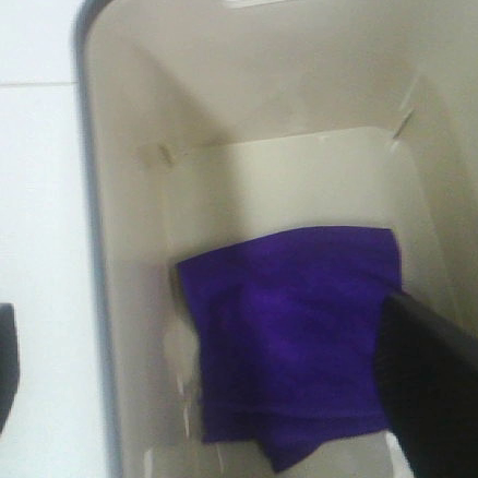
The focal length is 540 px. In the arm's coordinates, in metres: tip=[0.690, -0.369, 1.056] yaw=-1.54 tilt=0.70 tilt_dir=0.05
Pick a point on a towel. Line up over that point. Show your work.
Towel: at (285, 303)
Where the gripper would land: (188, 372)
Gap right in the image ≈ 0.072 m
Gap up in the image ≈ 0.048 m
Image right, in the arm's axes = (cos(yaw), sin(yaw)) = (cos(-1.54), sin(-1.54)) = (0.031, -1.000)
Image up, in the arm's axes = (-sin(yaw), cos(yaw)) = (1.000, 0.031)
Move = gap right × image right + gap up × image up = 0.072 × (0.031, -1.000) + 0.048 × (1.000, 0.031) = (0.050, -0.071) m
New position = tip + move = (0.690, -0.369) + (0.050, -0.071) = (0.740, -0.440) m
Length of the move = √(0.050² + (-0.071)²) = 0.087 m
Lined up to begin with (within 0.02 m)? 0.087 ≥ 0.02, so no
